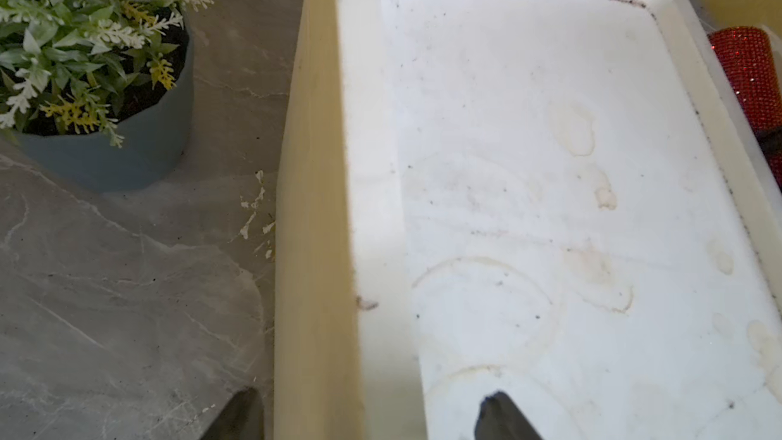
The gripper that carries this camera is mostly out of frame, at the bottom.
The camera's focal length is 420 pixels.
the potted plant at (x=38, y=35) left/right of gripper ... left
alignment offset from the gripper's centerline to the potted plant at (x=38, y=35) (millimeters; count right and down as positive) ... -161, -51
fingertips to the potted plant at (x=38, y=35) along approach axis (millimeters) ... 154
